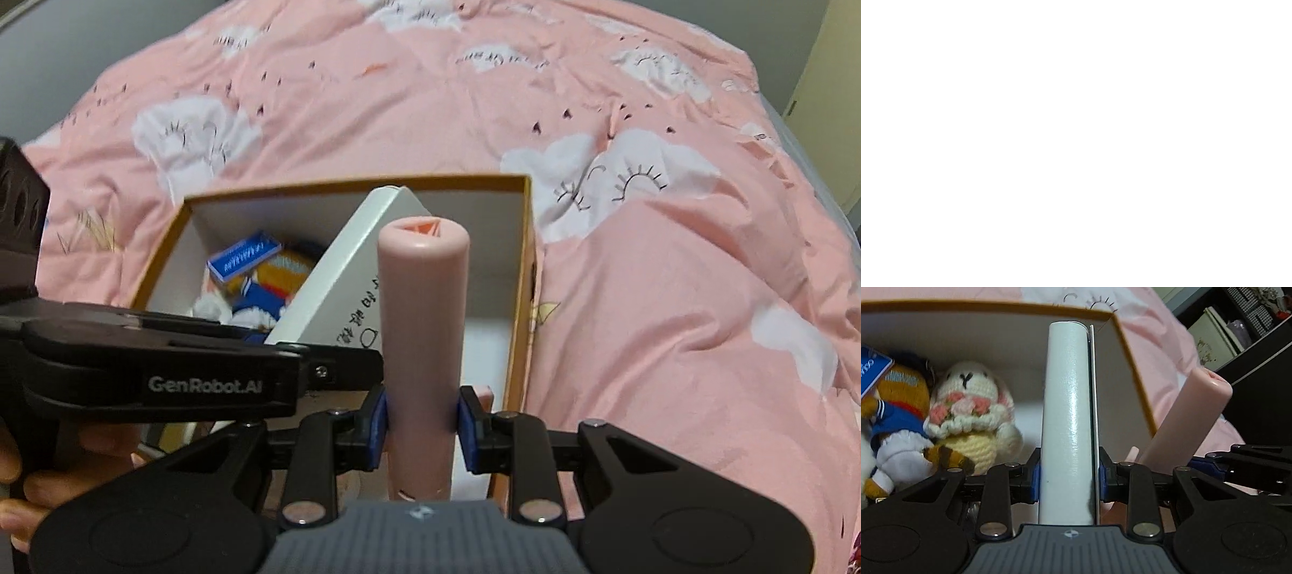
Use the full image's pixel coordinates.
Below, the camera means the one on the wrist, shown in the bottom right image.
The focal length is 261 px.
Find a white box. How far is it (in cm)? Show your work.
Location: (1068, 410)
Endpoints: (1042, 423), (1097, 424)
Span in the image = sqrt((1097 - 1042)**2 + (424 - 423)**2) = 55 px
Actual span ~ 2.7 cm
Distance from the camera = focal length * actual span / span in the image = 261 * 2.7 / 55 = 12.8 cm
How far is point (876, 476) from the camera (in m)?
0.12
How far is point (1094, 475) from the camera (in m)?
0.12
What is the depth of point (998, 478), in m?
0.09
